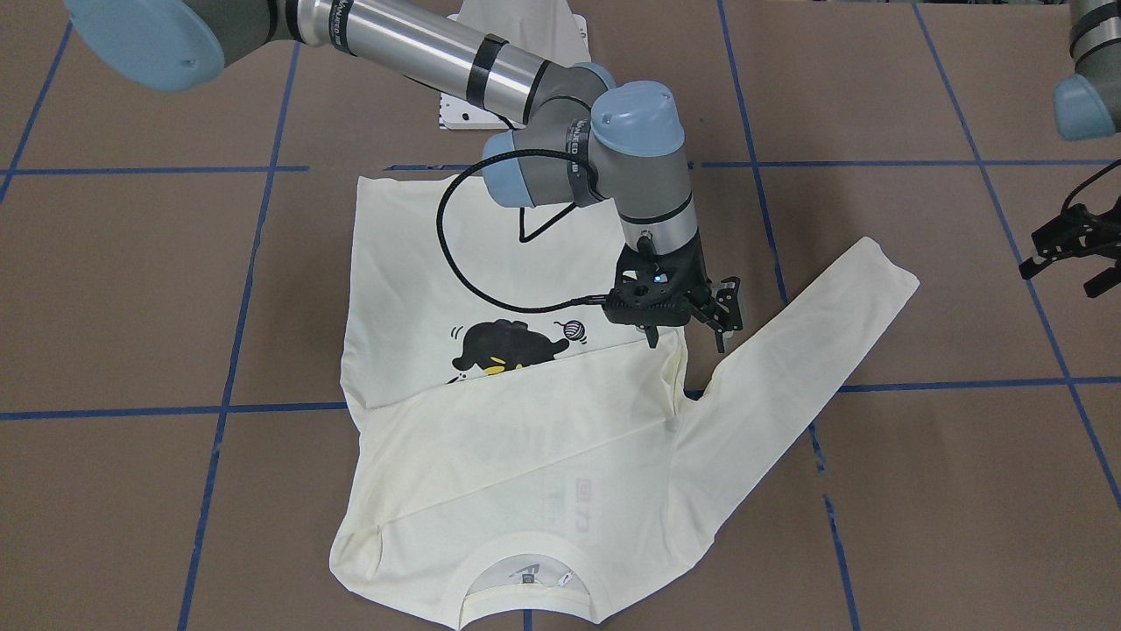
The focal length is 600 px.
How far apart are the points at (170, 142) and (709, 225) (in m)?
0.887
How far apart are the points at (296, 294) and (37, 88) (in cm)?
62.1
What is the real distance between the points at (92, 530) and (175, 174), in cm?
53.9
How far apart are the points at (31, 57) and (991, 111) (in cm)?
170.6
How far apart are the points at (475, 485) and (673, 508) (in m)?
0.256
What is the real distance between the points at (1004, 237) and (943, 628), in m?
0.618
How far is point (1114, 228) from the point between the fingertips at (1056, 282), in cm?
10.5
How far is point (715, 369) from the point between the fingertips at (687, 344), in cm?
14.5
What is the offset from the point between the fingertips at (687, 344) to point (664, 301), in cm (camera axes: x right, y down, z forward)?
-5.7, -4.7, -17.4
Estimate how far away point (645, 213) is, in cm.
56.7
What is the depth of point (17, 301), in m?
0.855
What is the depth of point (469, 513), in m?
0.768
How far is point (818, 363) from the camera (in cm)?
87.8
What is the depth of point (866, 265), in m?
0.936
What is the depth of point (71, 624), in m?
0.698
